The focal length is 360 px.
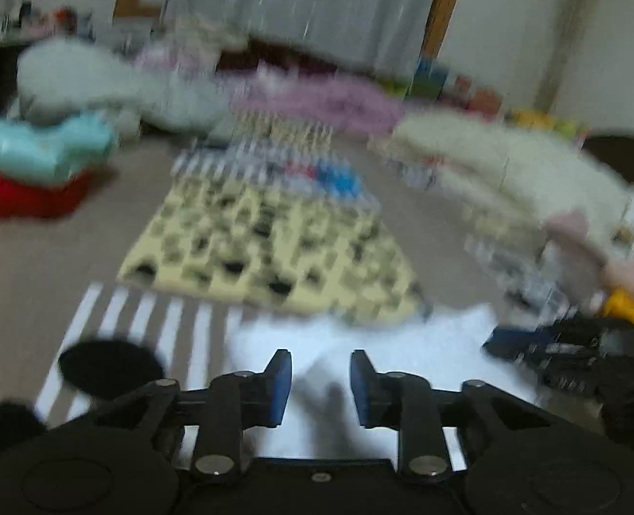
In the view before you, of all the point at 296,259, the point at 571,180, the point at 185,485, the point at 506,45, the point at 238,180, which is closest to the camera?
the point at 185,485

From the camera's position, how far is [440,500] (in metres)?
0.049

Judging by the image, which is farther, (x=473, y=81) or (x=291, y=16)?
(x=473, y=81)

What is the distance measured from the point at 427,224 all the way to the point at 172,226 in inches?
16.66

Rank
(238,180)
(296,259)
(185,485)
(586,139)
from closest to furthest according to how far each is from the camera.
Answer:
(185,485)
(296,259)
(238,180)
(586,139)

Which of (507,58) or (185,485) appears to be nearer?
(185,485)

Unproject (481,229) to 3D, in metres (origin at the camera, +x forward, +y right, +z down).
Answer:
(0.684, 0.334, -0.060)

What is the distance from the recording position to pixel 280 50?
1369mm

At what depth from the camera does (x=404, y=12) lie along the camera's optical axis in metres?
1.256

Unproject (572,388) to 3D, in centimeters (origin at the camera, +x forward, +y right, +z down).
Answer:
(20.5, 19.0, 9.5)

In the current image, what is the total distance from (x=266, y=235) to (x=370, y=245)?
137 mm

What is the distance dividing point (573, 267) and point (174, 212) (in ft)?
2.058

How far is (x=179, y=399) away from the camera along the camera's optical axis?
0.085 m

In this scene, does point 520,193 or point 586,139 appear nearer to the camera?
point 520,193

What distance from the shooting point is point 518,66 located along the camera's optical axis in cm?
149.8

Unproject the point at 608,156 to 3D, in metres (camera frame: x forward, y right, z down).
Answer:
(1.099, 1.212, -0.440)

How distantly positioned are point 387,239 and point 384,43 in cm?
123.7

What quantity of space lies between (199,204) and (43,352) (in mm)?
281

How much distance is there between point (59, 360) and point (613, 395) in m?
0.378

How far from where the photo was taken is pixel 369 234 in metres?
0.486

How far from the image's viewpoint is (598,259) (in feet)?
1.487

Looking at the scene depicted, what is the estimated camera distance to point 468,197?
2.934 ft

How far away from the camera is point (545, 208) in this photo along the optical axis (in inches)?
31.07
